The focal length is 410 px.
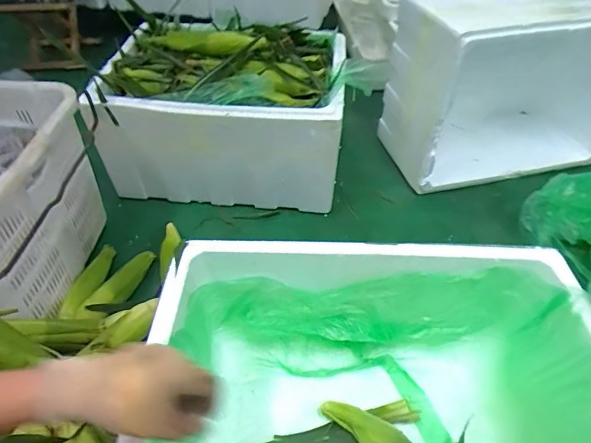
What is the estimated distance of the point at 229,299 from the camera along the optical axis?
0.703 metres

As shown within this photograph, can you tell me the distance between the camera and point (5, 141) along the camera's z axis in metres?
0.770

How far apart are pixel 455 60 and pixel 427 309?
22.05 inches

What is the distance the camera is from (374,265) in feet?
2.139

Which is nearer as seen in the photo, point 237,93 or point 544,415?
point 544,415

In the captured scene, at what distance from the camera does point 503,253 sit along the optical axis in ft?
2.093

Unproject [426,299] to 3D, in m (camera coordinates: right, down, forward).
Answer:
(0.221, 0.133, 0.701)

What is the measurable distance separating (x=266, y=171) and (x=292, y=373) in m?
0.489

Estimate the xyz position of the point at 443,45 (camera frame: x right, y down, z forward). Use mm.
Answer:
(345, -410, 966)

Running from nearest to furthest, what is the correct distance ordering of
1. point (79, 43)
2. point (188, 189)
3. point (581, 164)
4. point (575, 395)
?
point (575, 395)
point (188, 189)
point (581, 164)
point (79, 43)

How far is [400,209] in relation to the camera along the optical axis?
1175 millimetres

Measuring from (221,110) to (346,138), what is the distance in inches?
18.73

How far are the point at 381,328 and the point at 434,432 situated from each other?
0.194 meters

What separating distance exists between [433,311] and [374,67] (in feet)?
2.220

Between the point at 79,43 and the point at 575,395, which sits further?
the point at 79,43

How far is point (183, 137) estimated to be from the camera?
37.51 inches

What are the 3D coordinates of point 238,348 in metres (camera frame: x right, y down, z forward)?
(-0.110, 0.243, 0.794)

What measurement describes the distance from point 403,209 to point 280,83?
0.487m

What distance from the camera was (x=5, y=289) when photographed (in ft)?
2.292

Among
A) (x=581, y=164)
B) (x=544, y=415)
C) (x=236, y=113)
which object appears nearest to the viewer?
(x=544, y=415)

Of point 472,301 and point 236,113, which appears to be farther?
point 236,113

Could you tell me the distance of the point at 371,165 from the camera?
124.5 centimetres

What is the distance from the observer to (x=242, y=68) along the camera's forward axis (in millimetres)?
1016
